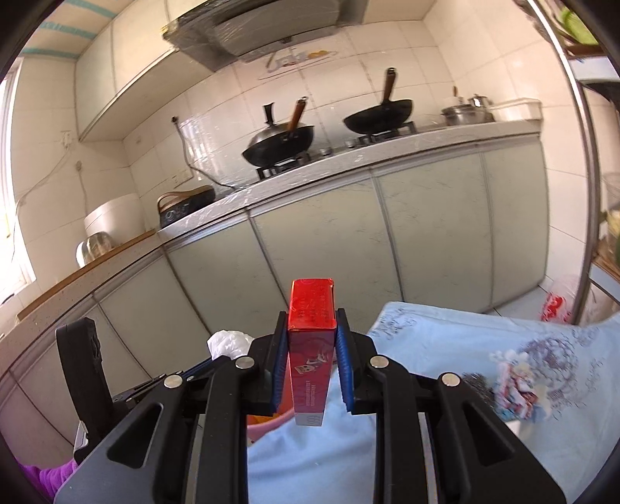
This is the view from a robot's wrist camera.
3D dist the point at (217, 134) to the point at (422, 141) (centimeters):
106.8
farther from lens, the point at (203, 389) or the point at (330, 399):
point at (330, 399)
3D distance between the point at (203, 389) and the point at (330, 399) (centimeters):
28.9
